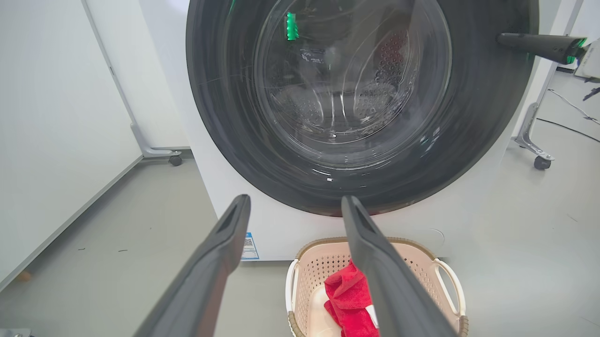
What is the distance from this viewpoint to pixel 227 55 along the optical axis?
323 mm

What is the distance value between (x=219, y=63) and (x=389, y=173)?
0.319 metres

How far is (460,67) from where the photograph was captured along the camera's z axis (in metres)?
0.304

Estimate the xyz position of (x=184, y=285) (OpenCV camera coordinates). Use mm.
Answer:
(-31, 28, 61)

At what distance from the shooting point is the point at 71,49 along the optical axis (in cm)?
77.5

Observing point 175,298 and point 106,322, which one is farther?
point 106,322

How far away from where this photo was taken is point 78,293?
551mm

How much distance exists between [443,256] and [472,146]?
0.331m

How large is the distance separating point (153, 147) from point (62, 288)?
0.784 metres

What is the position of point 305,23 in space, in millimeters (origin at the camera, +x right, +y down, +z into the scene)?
(7, -229, 328)

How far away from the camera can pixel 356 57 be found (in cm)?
35.4

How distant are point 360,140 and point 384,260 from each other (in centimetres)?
37.9

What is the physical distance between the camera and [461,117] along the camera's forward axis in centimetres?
33.0

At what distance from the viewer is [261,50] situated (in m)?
0.342

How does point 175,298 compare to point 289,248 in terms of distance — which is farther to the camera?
point 289,248

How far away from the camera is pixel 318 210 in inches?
17.03

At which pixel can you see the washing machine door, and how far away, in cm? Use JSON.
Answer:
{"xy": [225, 94], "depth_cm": 34.5}

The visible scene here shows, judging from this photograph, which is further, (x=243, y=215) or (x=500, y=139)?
(x=500, y=139)
